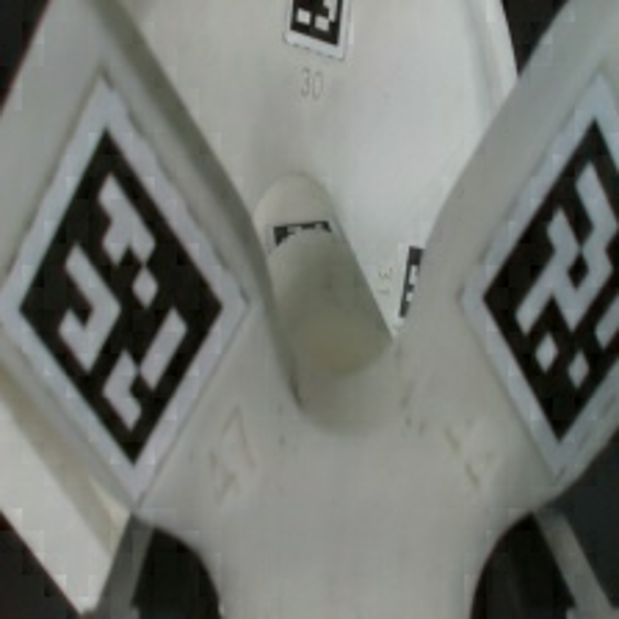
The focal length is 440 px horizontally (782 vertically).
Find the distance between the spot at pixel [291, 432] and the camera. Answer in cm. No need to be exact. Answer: 7 cm
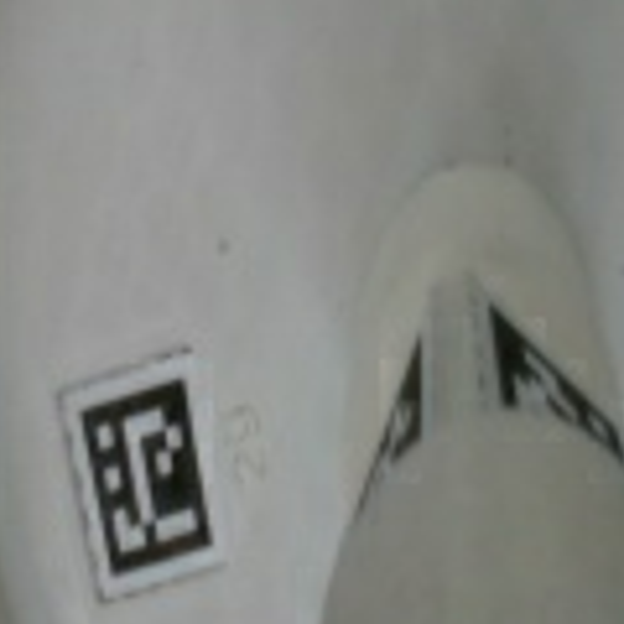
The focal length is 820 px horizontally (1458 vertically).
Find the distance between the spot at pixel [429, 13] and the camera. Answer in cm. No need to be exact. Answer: 13 cm
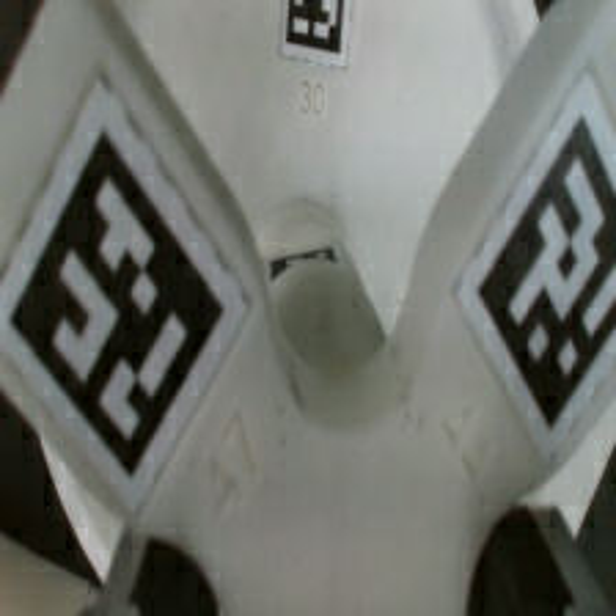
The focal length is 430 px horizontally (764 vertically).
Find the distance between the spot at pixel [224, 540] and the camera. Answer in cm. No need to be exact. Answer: 7 cm
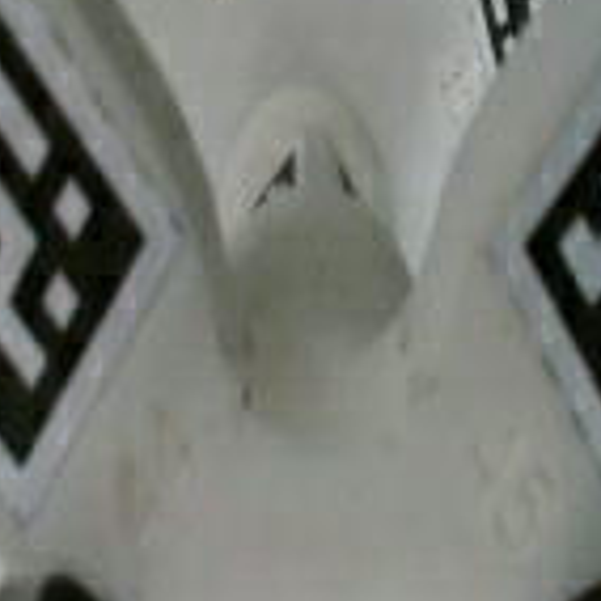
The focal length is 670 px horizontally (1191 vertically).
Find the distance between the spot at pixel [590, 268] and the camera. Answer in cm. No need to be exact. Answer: 6 cm
